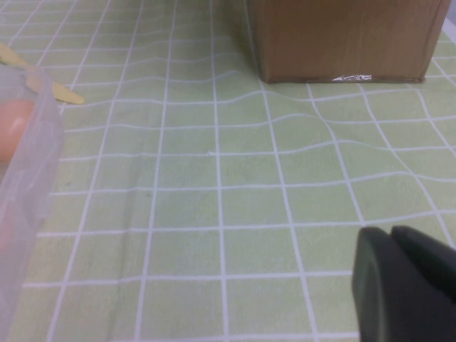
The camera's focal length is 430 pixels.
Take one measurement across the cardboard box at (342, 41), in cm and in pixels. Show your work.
Real size ≈ 19.5 cm
Opposite edges: (249, 41), (437, 41)
Size in pixels = 437 - 249 = 188 px
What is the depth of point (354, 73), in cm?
42.4
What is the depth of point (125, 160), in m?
0.355
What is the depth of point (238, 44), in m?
0.495
